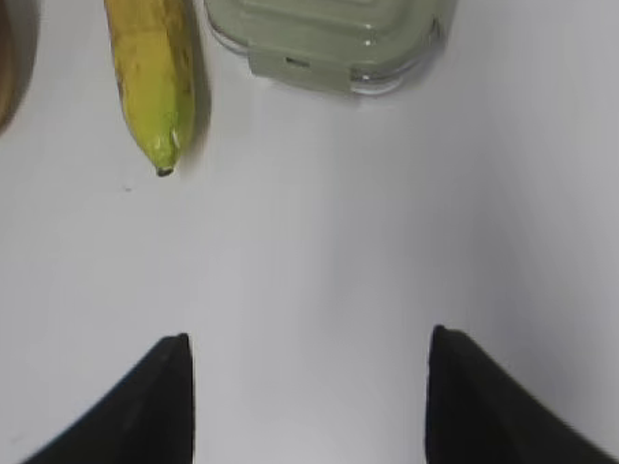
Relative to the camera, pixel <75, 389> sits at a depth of 315mm.
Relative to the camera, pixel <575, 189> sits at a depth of 313mm.
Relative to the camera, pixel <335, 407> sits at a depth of 301mm.
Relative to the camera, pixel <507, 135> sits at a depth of 323mm.
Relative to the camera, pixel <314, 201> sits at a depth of 325mm.
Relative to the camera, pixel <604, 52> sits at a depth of 328mm.
